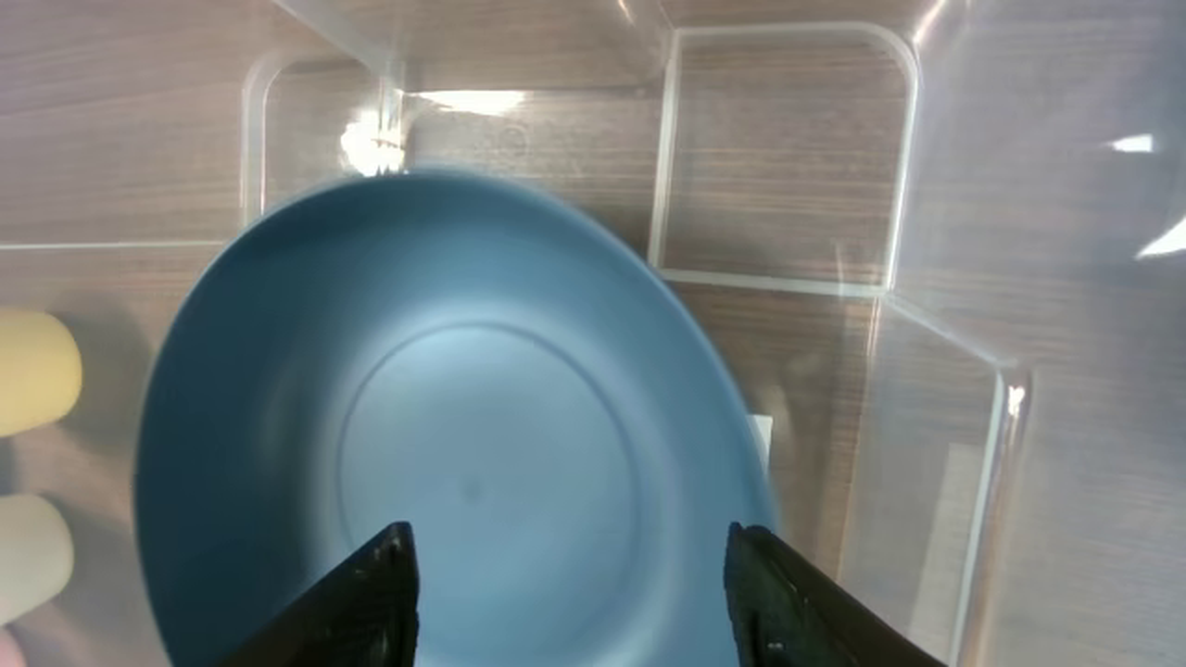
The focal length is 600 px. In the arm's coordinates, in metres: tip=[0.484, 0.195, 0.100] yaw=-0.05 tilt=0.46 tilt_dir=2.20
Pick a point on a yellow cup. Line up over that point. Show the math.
Yellow cup: pixel (39, 351)
Where the gripper would land: (679, 427)
Gap right in the image ≈ -0.308 m
Gap up in the image ≈ 0.011 m
Image right, in the arm's axes = (cos(yaw), sin(yaw)) = (cos(-0.05), sin(-0.05)) = (0.999, -0.050)
Image up, in the arm's axes = (-sin(yaw), cos(yaw)) = (0.050, 0.999)
Move = gap right · image right + gap up · image up = -0.308 · (0.999, -0.050) + 0.011 · (0.050, 0.999) = (-0.307, 0.026) m
Goal = tip + move = (0.484, 0.195) + (-0.307, 0.026) = (0.177, 0.221) m
Distance to move = √((-0.307)² + 0.026²) = 0.308 m
Lined up before the move (within 0.02 m)? 0.308 ≥ 0.02, so no
